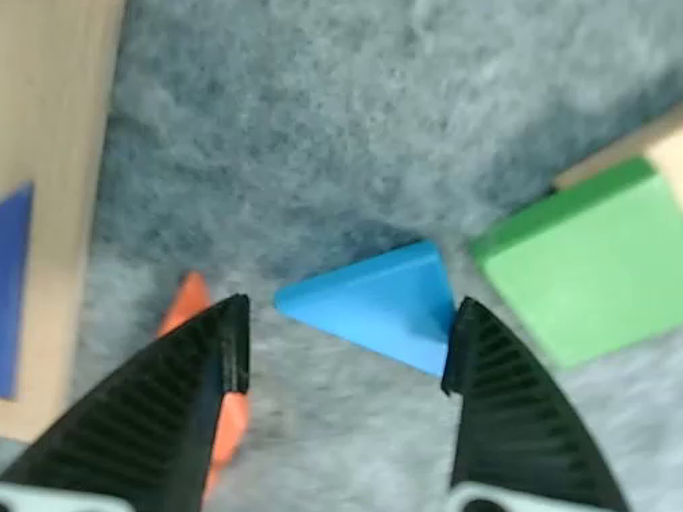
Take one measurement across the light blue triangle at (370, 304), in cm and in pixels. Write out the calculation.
Physical size ≈ 2.0 cm
Endpoints: (355, 343), (392, 250)
Size in the image = √((392 - 355)² + (343 - 250)²) = 100 px
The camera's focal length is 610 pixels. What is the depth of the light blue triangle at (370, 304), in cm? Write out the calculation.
Depth = focal length × physical size / size in the image = 610 × 2.0 / 100 = 12.2 cm
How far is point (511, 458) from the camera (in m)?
0.082
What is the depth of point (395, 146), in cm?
12.1
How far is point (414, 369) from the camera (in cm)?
13.6
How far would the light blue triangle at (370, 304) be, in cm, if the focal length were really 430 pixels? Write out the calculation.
Depth = focal length × physical size / size in the image = 430 × 2.0 / 100 = 8.6 cm
